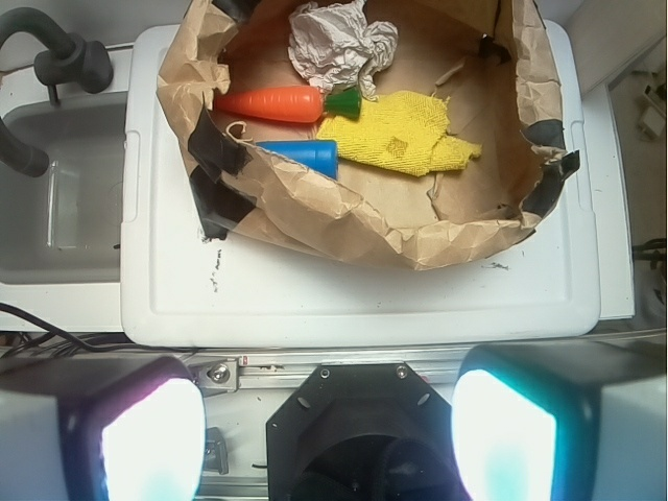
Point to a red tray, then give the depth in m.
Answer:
I can't spot any red tray.
